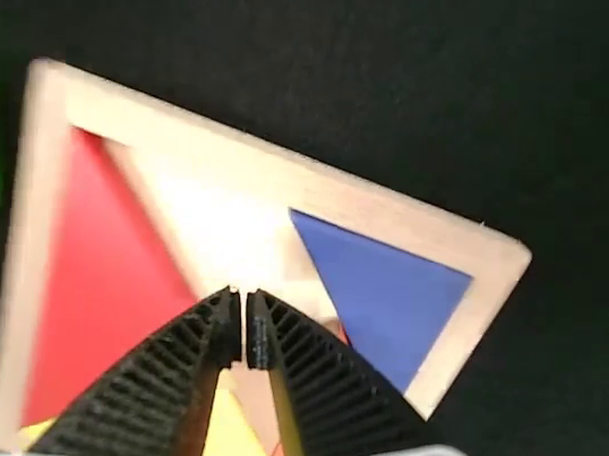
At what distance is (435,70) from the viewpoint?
12.1cm

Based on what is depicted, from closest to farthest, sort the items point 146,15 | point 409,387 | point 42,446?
1. point 42,446
2. point 146,15
3. point 409,387

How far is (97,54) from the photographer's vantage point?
0.392ft

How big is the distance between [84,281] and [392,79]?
0.308 ft

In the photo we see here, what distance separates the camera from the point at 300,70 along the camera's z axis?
12.1cm

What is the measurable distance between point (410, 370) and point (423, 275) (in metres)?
0.030

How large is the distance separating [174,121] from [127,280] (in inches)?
1.73

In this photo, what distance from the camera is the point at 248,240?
0.137 meters

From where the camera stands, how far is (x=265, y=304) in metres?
0.122

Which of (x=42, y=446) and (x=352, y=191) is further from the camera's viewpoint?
(x=352, y=191)

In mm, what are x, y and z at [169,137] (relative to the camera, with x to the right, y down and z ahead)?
(-33, -22, 124)

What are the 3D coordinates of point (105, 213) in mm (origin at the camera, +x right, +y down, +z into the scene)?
(-50, -4, 128)

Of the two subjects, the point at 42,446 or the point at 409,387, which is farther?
the point at 409,387

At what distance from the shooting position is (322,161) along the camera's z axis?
12.9 centimetres

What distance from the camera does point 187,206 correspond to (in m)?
0.133

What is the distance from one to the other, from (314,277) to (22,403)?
9.8 centimetres

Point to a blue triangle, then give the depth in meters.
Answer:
(380, 283), 0.139 meters

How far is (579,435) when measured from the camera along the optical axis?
0.159 m
